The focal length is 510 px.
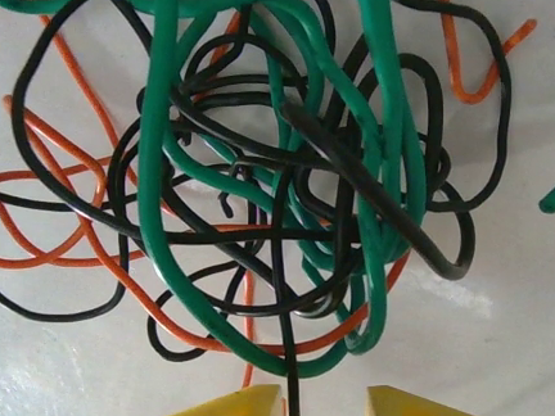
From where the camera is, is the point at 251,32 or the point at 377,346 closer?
the point at 251,32

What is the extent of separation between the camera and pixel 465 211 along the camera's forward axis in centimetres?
9.8

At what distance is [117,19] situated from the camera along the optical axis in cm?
11.1

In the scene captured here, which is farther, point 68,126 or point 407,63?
point 68,126

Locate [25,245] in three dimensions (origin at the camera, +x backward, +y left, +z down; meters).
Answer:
(-0.142, 0.068, 0.010)

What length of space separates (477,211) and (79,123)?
0.09 meters

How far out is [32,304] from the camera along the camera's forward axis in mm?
153

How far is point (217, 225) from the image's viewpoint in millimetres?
122

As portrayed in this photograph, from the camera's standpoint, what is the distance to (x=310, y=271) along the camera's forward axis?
109 millimetres

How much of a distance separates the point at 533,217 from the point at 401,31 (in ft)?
0.15

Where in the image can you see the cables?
[333, 156]

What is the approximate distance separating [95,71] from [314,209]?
6.1cm

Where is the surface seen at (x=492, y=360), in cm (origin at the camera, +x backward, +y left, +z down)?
(-11.5, -5.1, 3.6)

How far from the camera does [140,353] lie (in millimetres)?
148

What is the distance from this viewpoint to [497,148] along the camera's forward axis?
0.311ft

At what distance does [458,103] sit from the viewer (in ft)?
0.32

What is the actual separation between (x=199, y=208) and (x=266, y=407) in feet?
0.19

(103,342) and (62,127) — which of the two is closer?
(62,127)
